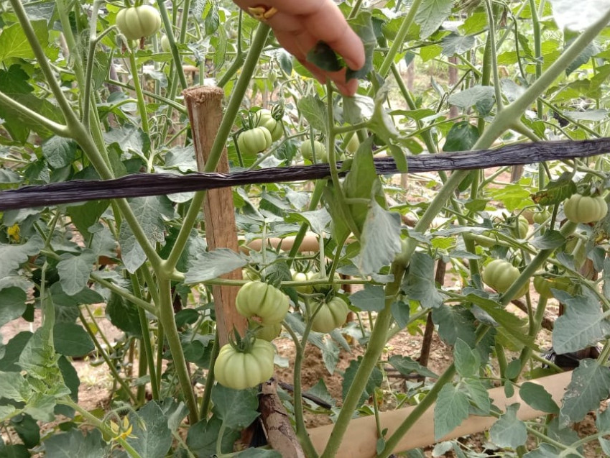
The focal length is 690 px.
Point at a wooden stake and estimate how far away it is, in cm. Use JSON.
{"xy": [216, 201], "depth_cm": 76.1}
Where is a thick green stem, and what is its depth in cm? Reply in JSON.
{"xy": [220, 141], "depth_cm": 66.2}
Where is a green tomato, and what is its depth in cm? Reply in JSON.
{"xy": [244, 365], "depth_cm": 72.0}
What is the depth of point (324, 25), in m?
0.483
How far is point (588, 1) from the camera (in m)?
0.407
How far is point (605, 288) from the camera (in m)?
0.783
